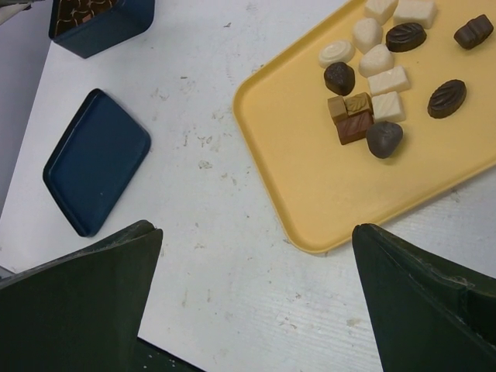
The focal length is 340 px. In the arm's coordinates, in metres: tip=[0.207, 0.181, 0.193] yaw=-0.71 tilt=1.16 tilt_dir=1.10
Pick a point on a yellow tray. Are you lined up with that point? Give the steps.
Yellow tray: at (335, 189)
Spot straight below the gripper: (358, 245)
Offset right in the picture ≈ -0.019 m
Offset up in the picture ≈ 0.055 m
Picture right, in the arm's axes = (cos(yaw), sin(yaw)) = (cos(-0.71), sin(-0.71)) = (0.758, -0.652)
Picture up, in the arm's axes = (-sin(yaw), cos(yaw)) = (0.652, 0.758)
Move = offset right · picture right + offset up · picture up = -0.019 · (0.758, -0.652) + 0.055 · (0.652, 0.758) = (0.021, 0.054) m
Goal = tip + move = (0.207, 0.181) + (0.021, 0.054) = (0.228, 0.235) m
Distance to move = √(0.021² + 0.054²) = 0.058 m
Lined up (within 0.02 m)? 0.058 ≥ 0.02, so no
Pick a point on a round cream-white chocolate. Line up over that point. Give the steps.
Round cream-white chocolate: at (338, 52)
Spot straight below the gripper: (358, 245)
Offset right in the picture ≈ -0.004 m
Offset up in the picture ≈ 0.195 m
Picture right, in the arm's axes = (cos(yaw), sin(yaw)) = (cos(-0.71), sin(-0.71)) = (0.758, -0.652)
Picture up, in the arm's axes = (-sin(yaw), cos(yaw)) = (0.652, 0.758)
Move = offset right · picture right + offset up · picture up = -0.004 · (0.758, -0.652) + 0.195 · (0.652, 0.758) = (0.124, 0.150) m
Goal = tip + move = (0.207, 0.181) + (0.124, 0.150) = (0.331, 0.331) m
Distance to move = √(0.124² + 0.150²) = 0.195 m
Lined up already (within 0.02 m)? 0.195 ≥ 0.02, so no
